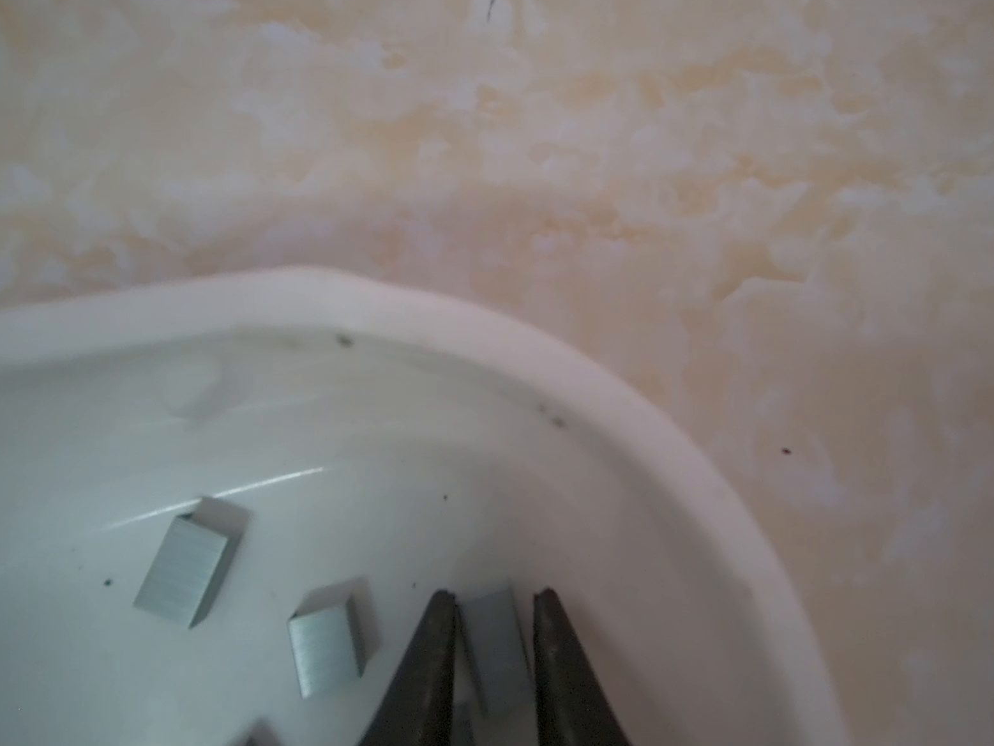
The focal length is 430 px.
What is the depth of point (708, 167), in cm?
12.3
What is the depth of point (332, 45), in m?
0.117
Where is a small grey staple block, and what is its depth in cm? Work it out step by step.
Pixel: (487, 615)
Endpoints: (468, 658), (523, 646)
Span in pixels = sqrt((523 - 468)^2 + (658 - 646)^2) = 56 px
Physical span ≈ 1.2 cm
Depth = focal length * physical span / span in pixels = 430 * 1.2 / 56 = 9.2 cm
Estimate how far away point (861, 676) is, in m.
0.107
